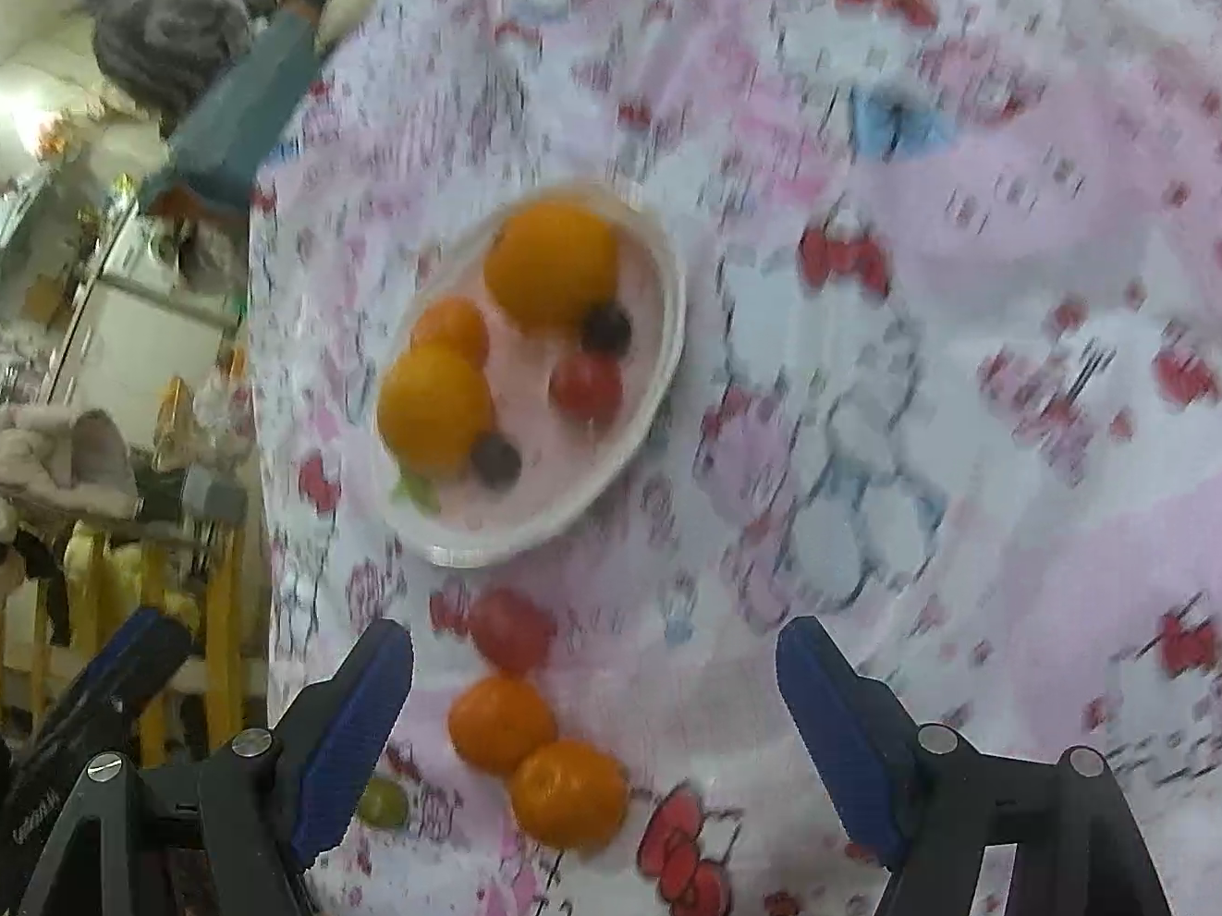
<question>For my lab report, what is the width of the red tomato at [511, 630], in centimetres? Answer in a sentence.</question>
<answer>The red tomato at [511, 630] measures 3.9 centimetres across.</answer>
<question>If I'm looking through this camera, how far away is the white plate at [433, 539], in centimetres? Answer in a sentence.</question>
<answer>The distance between the lens and the white plate at [433, 539] is 25.5 centimetres.</answer>
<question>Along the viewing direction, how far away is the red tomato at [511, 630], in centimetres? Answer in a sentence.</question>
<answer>From where the picture was taken, the red tomato at [511, 630] is about 22.2 centimetres away.</answer>
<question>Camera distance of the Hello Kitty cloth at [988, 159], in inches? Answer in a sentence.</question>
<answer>The depth of the Hello Kitty cloth at [988, 159] is 5.9 inches.</answer>
